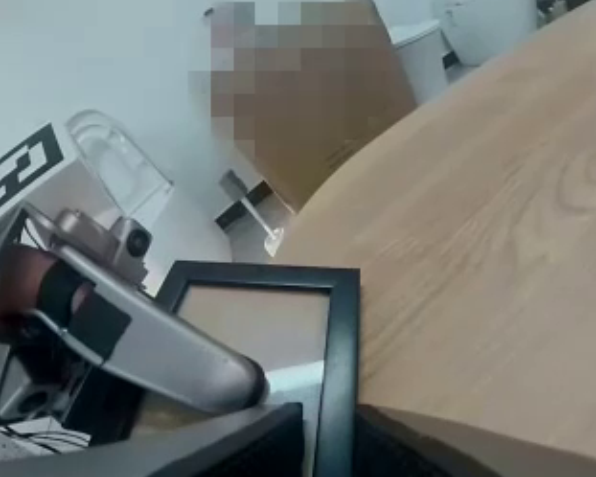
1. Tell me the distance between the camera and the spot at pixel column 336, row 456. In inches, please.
3.7 inches.
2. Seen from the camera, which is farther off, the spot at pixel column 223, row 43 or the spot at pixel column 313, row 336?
The spot at pixel column 223, row 43.
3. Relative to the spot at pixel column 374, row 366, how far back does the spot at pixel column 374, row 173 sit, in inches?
4.6 inches.
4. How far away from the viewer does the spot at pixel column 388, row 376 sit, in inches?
4.4 inches.
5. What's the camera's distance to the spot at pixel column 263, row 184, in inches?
61.0 inches.
